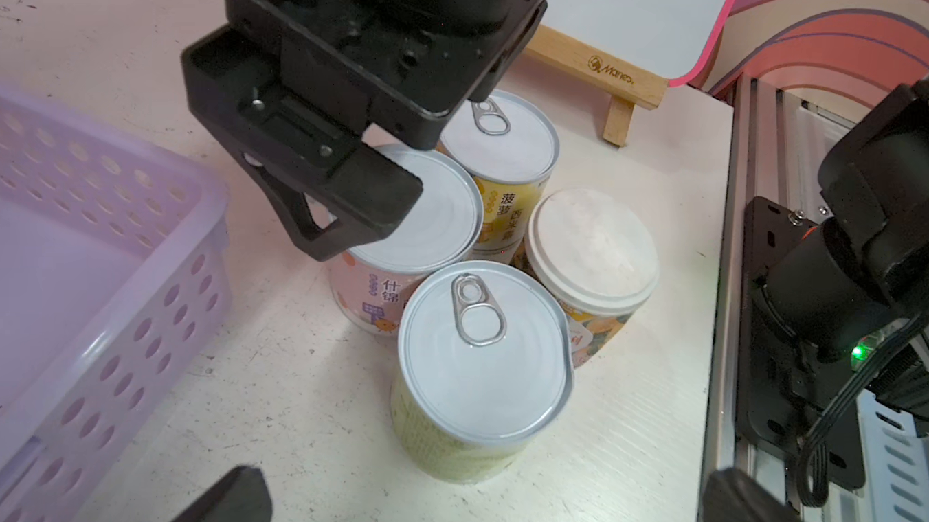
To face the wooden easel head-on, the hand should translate 10.0 cm to the right and 1.9 cm up.
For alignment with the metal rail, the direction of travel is right.
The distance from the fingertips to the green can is 9.0 cm.
